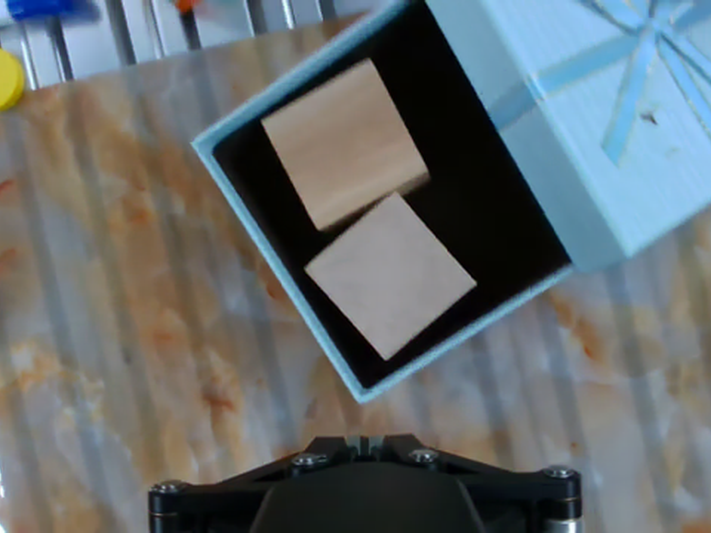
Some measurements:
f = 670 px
The box @ [335, 320] and pixel [522, 465]: distance? Answer: Around 140 mm, point to point.
Pixel [97, 376] and pixel [553, 276]: distance? Answer: Around 270 mm, point to point.
Pixel [489, 176] and pixel [156, 480]: distance? Answer: Around 261 mm, point to point.
